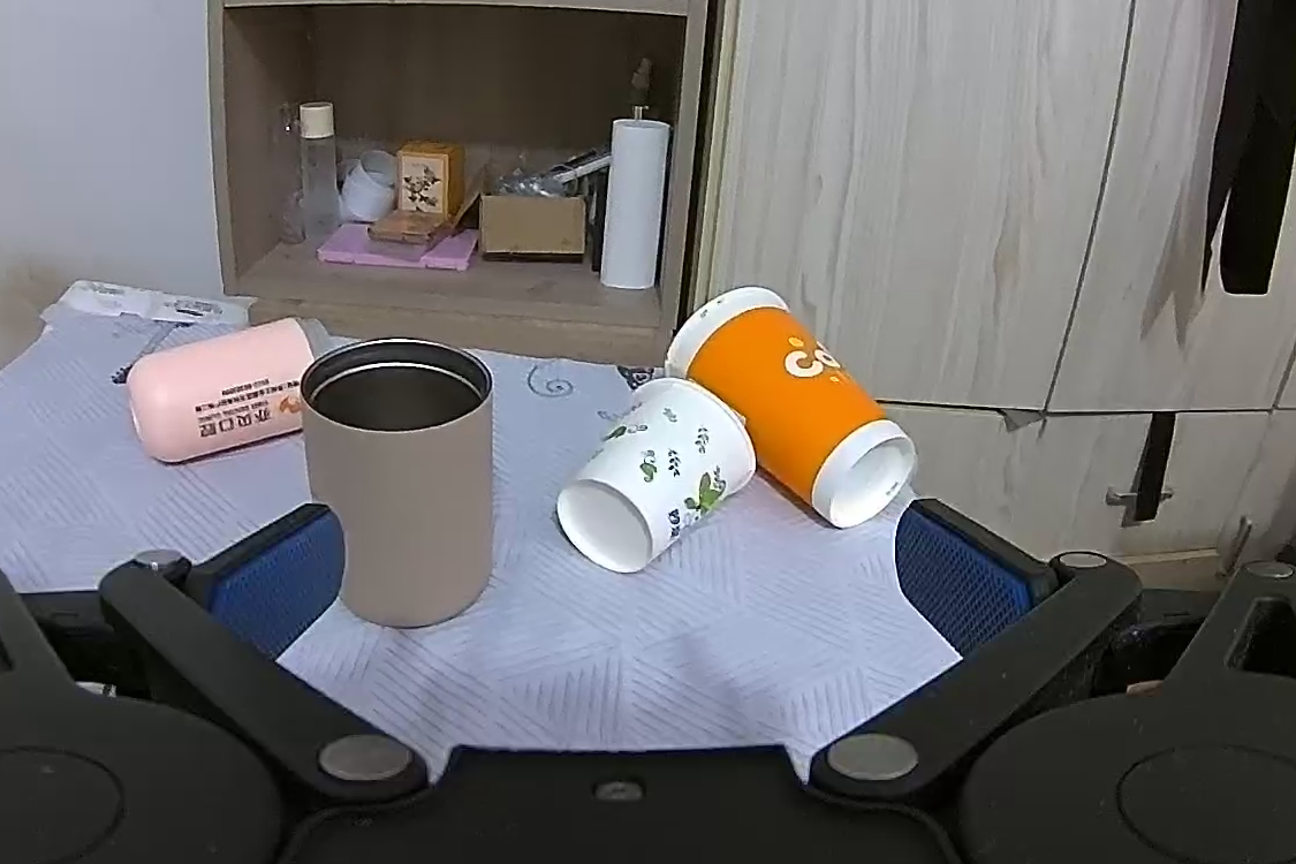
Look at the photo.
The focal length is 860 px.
Input: Turned a quarter turn clockwise, would the orange paper cup near (x=830, y=445) sit above the taupe metal cup near (x=419, y=560) in the picture?
Output: no
Input: If this photo were mirrored top-to-bottom, would the orange paper cup near (x=830, y=445) appear on the right or left of the taupe metal cup near (x=419, y=560)?
Output: right
